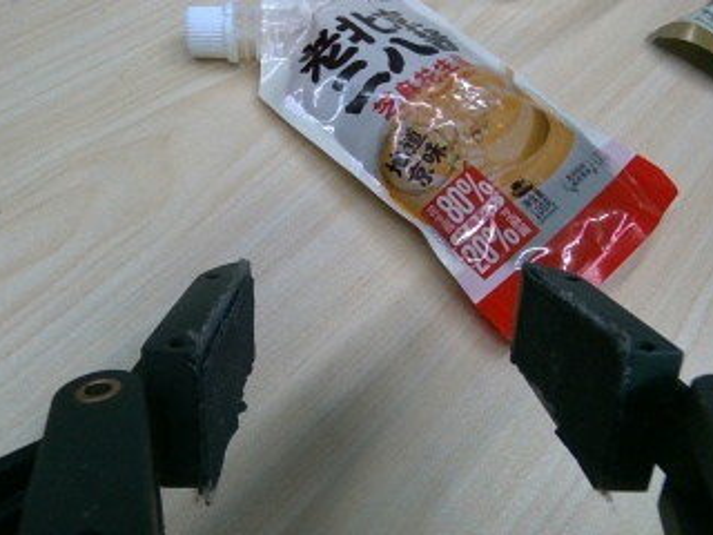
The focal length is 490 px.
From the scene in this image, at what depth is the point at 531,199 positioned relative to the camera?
0.153 metres

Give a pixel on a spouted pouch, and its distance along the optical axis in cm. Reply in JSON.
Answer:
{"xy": [451, 143], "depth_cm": 15.8}

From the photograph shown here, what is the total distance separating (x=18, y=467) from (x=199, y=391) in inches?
0.93

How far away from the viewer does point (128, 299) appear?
14.2 cm

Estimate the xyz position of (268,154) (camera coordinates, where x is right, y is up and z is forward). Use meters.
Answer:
(-0.031, 0.040, 0.170)

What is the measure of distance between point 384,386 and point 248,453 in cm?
4.2

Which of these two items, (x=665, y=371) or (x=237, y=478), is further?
(x=237, y=478)

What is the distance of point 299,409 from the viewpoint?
0.135 meters

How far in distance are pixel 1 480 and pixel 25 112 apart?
0.494ft

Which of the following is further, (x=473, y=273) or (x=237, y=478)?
(x=473, y=273)

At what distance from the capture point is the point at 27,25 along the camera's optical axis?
0.181m

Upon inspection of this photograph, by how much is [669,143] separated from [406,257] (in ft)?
0.407

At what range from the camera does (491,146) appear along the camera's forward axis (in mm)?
159

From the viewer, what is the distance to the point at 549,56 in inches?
8.25

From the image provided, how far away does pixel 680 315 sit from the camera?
16.4 cm

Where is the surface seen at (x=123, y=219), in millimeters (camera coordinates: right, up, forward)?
(-75, 15, 152)

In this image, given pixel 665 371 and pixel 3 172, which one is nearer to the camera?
pixel 665 371

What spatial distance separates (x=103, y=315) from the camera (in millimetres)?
139
